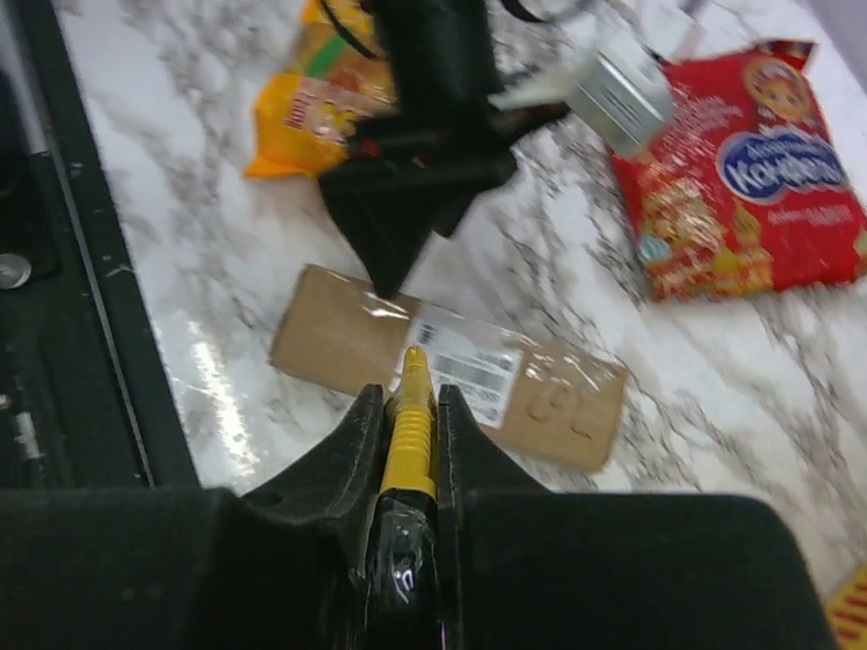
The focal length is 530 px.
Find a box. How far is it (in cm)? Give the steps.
Pixel: (543, 398)
Endpoints: (285, 316), (618, 423)
Size in the image = √((618 − 285)² + (423 − 316)²) = 350 px
True size ≈ 23.1 cm
Distance from the camera = focal length × true size / size in the image = 530 × 23.1 / 350 = 35.0 cm
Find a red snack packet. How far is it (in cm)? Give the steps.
Pixel: (741, 203)
Endpoints: (626, 200), (836, 156)
Size in the image = √((836 − 626)² + (200 − 156)²) = 215 px
True size ≈ 18.4 cm
Distance from the camera = focal length × true size / size in the image = 530 × 18.4 / 215 = 45.4 cm
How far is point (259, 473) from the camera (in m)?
0.397
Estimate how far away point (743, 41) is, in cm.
53.2
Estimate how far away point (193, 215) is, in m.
0.441
